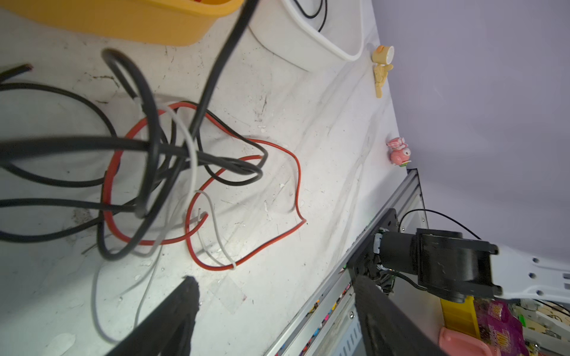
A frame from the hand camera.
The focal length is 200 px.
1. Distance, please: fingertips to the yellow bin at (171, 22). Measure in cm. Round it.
17 cm.
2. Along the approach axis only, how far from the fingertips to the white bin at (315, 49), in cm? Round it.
20 cm.
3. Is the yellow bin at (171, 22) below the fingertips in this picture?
No.
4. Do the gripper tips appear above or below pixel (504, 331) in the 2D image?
Above.
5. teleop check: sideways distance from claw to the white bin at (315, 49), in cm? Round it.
Right by 4 cm.
